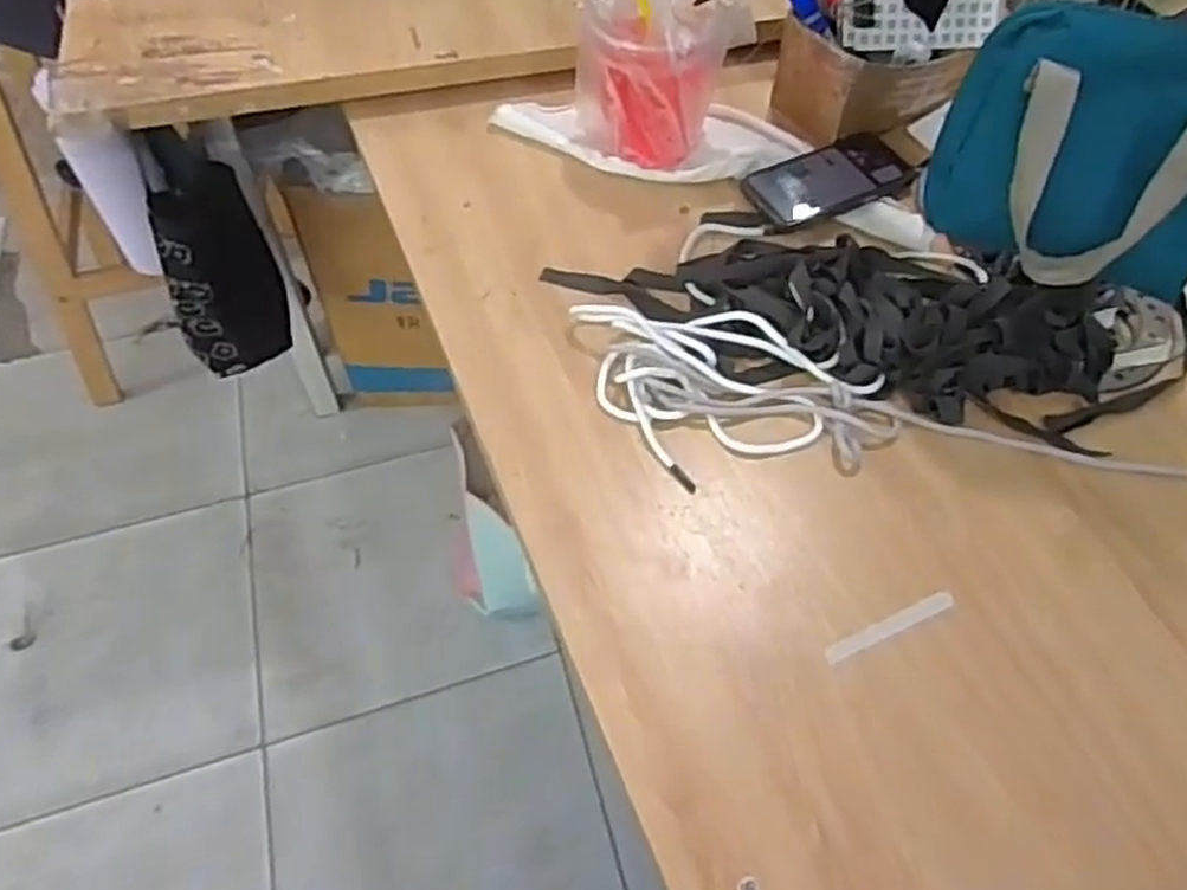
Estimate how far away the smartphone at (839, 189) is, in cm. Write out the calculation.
Edges: (754, 210), (904, 159)
Physical size across the line of sight ≈ 14.7 cm
Size in pixels = sqrt((904 - 754)^2 + (210 - 159)^2) = 158 px
Focal length ≈ 920 px
Depth = focal length * physical size / size in pixels = 920 * 14.7 / 158 = 85.6 cm
